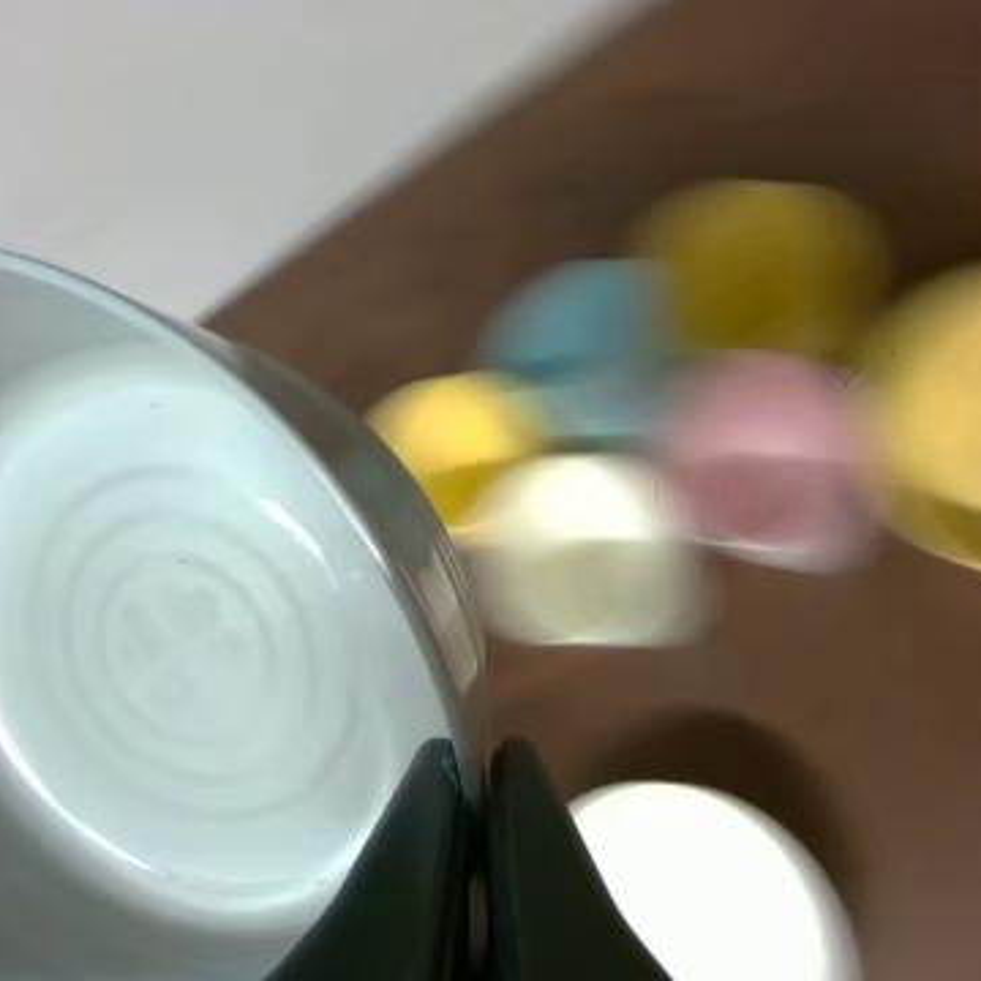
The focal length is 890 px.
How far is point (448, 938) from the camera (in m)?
0.066
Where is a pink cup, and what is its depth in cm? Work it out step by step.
Location: (764, 423)
Opposite edges: (663, 461), (859, 461)
Apparent span = 859 - 663 = 196 px
Real span ≈ 6.9 cm
Distance from the camera = focal length * real span / apparent span = 890 * 6.9 / 196 = 31.3 cm
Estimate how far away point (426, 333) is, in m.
0.522
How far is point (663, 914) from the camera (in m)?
0.363
